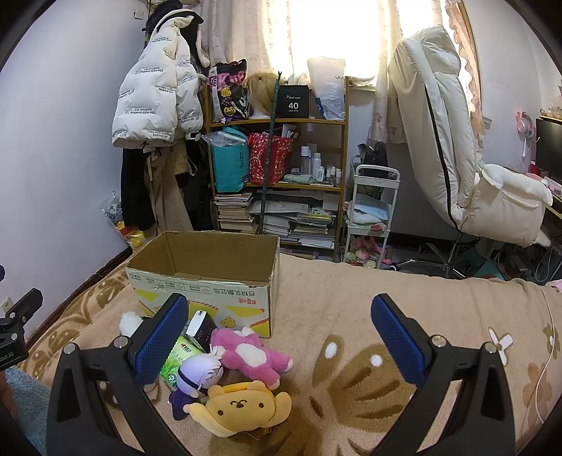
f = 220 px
Q: distance from camera to the purple-haired doll seen at 197,374?
A: 0.200m, roughly.
Q: What distance separates the surface at 286,411 from the camera?
A: It's 0.197m away.
Q: what depth is the small trolley seen at 372,214 at
A: 0.902m, roughly.
Q: How far does the pink bear seen at 251,356 lie from the point of view of this shot?
A: The camera is 0.255m from the pink bear seen at 251,356.
Q: what depth is the yellow bear plush seen at 241,407 at
A: About 0.179m from the camera.
Q: How much is the distance from the pink bear seen at 251,356 to the yellow bear plush seen at 241,407?
A: I'd say 0.081m.
Q: I'd like to know which is nearer the camera: the green tissue pack seen at 179,354 or the cluttered shelf seen at 278,168.
A: The green tissue pack sits closer.
